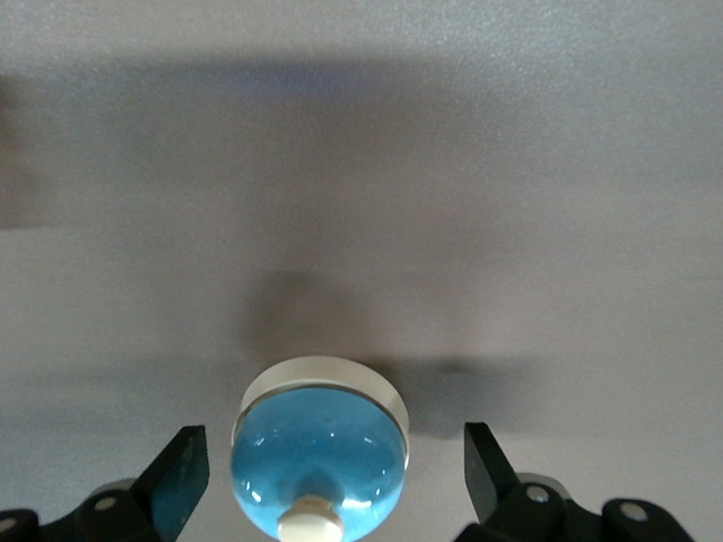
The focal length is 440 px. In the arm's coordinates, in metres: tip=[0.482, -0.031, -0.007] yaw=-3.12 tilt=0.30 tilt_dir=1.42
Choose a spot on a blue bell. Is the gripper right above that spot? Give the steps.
Blue bell: at (321, 463)
Going straight down, the gripper lands at: (335, 431)
Gap right in the picture: about -0.001 m
Gap up in the picture: about 0.019 m, after correcting for the viewing angle (in raw pixels, the point is below the landing spot)
Picture right, in the arm's axes = (cos(yaw), sin(yaw)) = (cos(-3.12), sin(-3.12)) = (-1.000, -0.022)
Picture up, in the arm's axes = (-sin(yaw), cos(yaw)) = (0.022, -1.000)
Move = gap right * picture right + gap up * picture up = -0.001 * (-1.000, -0.022) + 0.019 * (0.022, -1.000) = (0.001, -0.019) m
New position = tip + move = (0.482, -0.031) + (0.001, -0.019) = (0.483, -0.050) m
Length of the move = sqrt(0.001^2 + (-0.019)^2) = 0.019 m
Lined up (within 0.02 m)? 0.019 < 0.02, so yes
